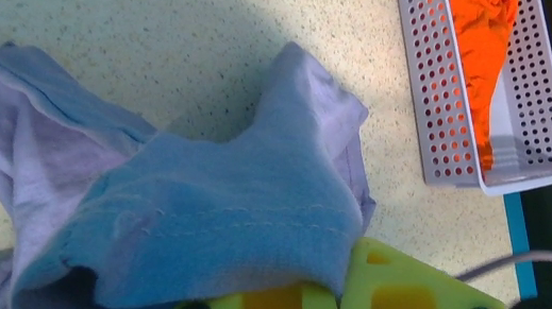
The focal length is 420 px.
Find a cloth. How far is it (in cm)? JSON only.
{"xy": [138, 220], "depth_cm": 7.7}
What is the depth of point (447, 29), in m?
0.475
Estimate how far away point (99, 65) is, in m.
0.305
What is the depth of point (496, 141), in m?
0.621
